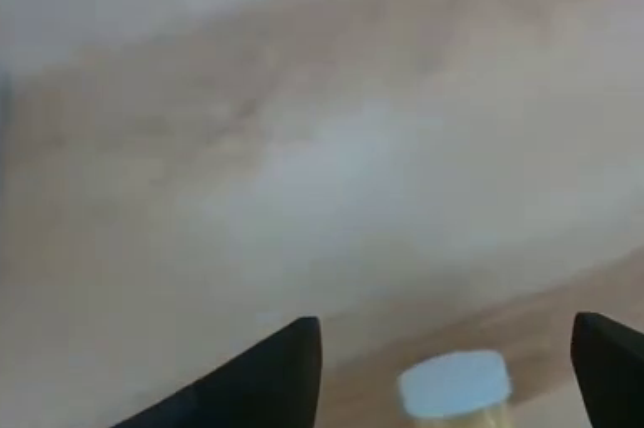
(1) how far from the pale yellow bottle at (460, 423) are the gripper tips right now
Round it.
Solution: 4 centimeters.
